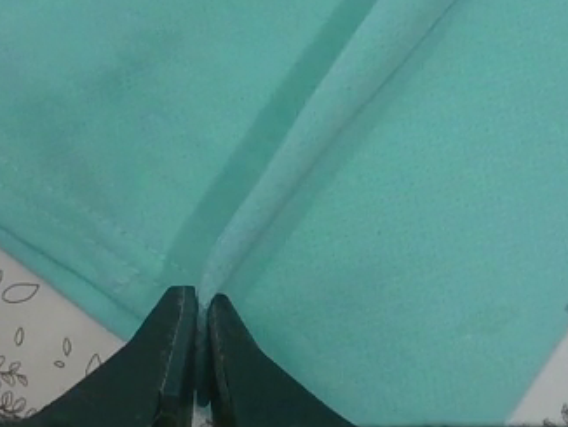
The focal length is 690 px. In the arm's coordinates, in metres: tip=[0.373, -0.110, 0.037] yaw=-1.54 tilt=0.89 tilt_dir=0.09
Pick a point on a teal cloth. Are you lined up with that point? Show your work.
Teal cloth: at (366, 67)
Going straight down, the gripper lands at: (205, 295)
Offset right in the image ≈ 0.040 m
Offset up in the image ≈ 0.055 m
Image right, in the arm's axes = (cos(yaw), sin(yaw)) = (cos(-1.54), sin(-1.54)) = (0.031, -1.000)
Image up, in the arm's axes = (-sin(yaw), cos(yaw)) = (1.000, 0.031)
Move = offset right × image right + offset up × image up = 0.040 × (0.031, -1.000) + 0.055 × (1.000, 0.031) = (0.056, -0.038) m
Goal = tip + move = (0.373, -0.110) + (0.056, -0.038) = (0.429, -0.148) m
Distance to move = √(0.056² + (-0.038)²) = 0.068 m
Lined up (within 0.02 m)? 0.068 ≥ 0.02, so no
